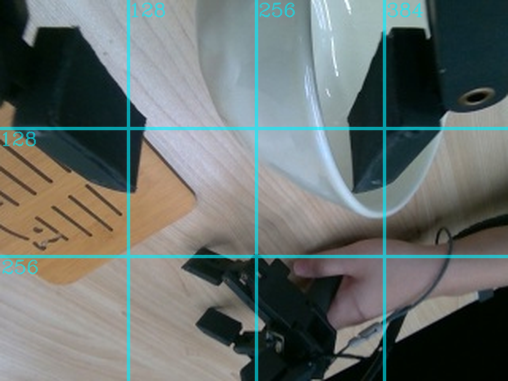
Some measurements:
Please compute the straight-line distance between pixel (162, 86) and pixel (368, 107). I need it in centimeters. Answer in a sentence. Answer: As the crow flies, pixel (162, 86) to pixel (368, 107) is 16.9 cm.
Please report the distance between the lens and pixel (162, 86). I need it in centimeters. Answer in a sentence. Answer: The distance from the camera to pixel (162, 86) is 22.1 cm.
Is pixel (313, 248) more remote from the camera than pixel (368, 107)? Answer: Yes
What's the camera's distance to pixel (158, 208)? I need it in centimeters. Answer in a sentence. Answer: The distance between the lens and pixel (158, 208) is 26.7 cm.
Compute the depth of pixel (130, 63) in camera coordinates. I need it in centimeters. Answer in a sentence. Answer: From the viewpoint of this photo, pixel (130, 63) is 21.0 cm away.
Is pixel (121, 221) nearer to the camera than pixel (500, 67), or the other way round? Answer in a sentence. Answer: In this photo, of pixel (500, 67) and pixel (121, 221), the one closer to the camera is pixel (500, 67).
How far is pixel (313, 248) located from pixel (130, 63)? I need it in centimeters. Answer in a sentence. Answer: The segment joining pixel (313, 248) and pixel (130, 63) has a length of 22.3 cm.
